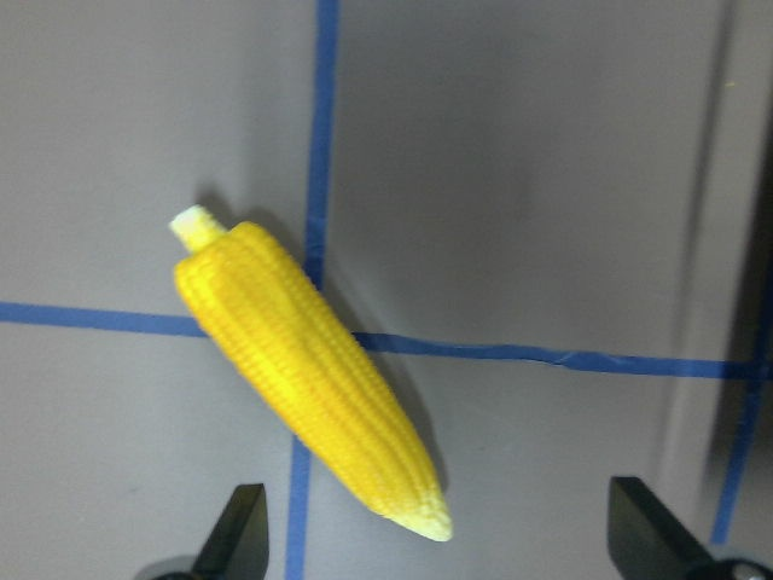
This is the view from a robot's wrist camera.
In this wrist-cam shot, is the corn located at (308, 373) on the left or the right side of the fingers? It's left for the corn located at (308, 373).
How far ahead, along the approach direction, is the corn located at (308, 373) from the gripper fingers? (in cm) Looks like 9.5 centimetres.
